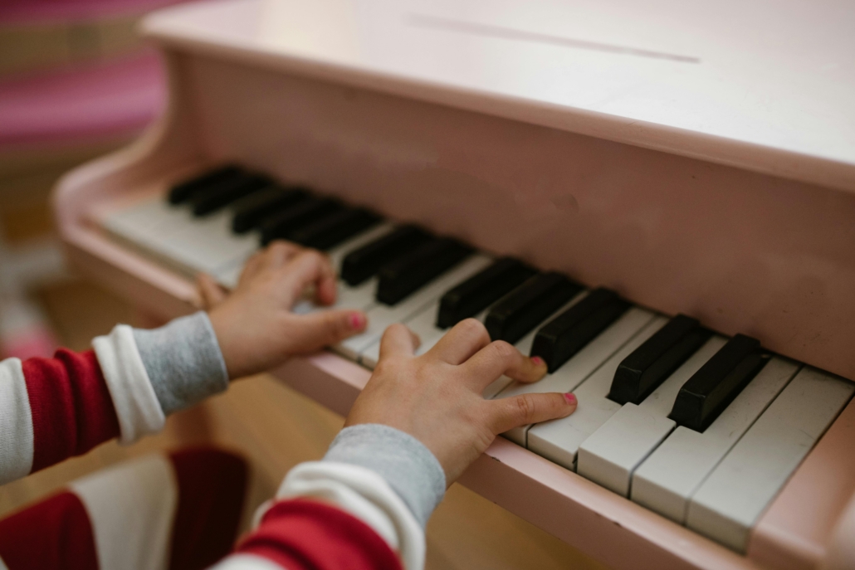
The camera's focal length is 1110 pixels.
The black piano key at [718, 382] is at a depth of 49.2 centimetres.
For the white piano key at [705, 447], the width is 2.1 centimetres.
